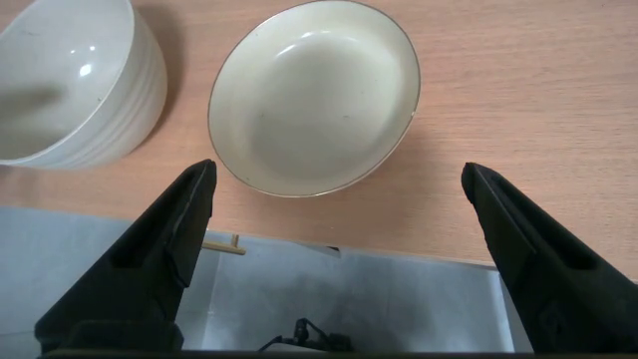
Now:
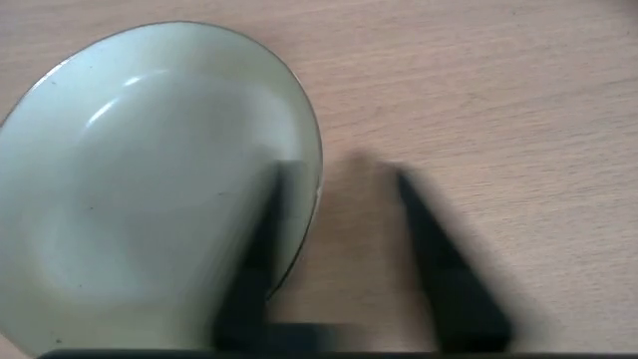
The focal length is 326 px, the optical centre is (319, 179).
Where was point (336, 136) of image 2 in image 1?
[431, 88]
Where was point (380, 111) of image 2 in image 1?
[467, 74]
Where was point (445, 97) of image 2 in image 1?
[522, 68]
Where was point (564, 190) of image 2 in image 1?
[603, 146]
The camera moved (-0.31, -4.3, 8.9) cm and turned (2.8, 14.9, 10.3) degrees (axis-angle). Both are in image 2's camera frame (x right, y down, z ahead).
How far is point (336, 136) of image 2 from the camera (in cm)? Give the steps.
In image 1: (431, 88)
Lens distortion: small
Corrected for the turn = (431, 88) rotated by (-2.8, -14.9, -10.3) degrees = (326, 99)
Parallax in y = 99 - 136 = -37 px
Pixels from centre = 99 - 179 = -80 px
Depth = (focal length * move down - pixels from centre * move ahead) / parallax = (326 * (-4.3) - (-80) * 8.9) / (-37) = (-1401.8 - (-712)) / (-37) = -689.8 / (-37) = 18.6 cm
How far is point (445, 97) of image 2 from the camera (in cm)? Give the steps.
In image 1: (522, 68)
Lens distortion: small
Corrected for the turn = (522, 68) rotated by (-2.8, -14.9, -10.3) degrees = (399, 73)
Parallax in x = 399 - 445 = -46 px
Pixels from centre = 399 - 319 = 80 px
Depth = (focal length * move right - pixels from centre * move ahead) / parallax = (326 * (-0.31) - 80 * 8.9) / (-46) = (-101.06 - 712) / (-46) = -813.06 / (-46) = 17.7 cm
